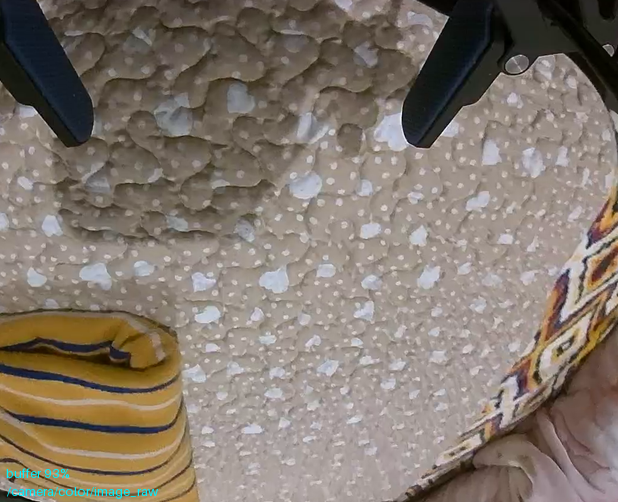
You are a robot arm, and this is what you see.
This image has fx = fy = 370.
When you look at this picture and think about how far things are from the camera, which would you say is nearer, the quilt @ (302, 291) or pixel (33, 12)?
pixel (33, 12)

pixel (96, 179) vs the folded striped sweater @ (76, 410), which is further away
folded striped sweater @ (76, 410)

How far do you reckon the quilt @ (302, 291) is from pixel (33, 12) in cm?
18.2

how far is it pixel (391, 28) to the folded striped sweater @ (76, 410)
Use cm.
26.3

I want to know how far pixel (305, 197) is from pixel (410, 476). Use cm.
51.7

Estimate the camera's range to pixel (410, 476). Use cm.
48.3

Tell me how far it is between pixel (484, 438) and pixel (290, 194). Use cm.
52.7

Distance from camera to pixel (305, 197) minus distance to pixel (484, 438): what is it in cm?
-30.3

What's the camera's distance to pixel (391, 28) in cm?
13.9

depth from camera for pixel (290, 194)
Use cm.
16.8

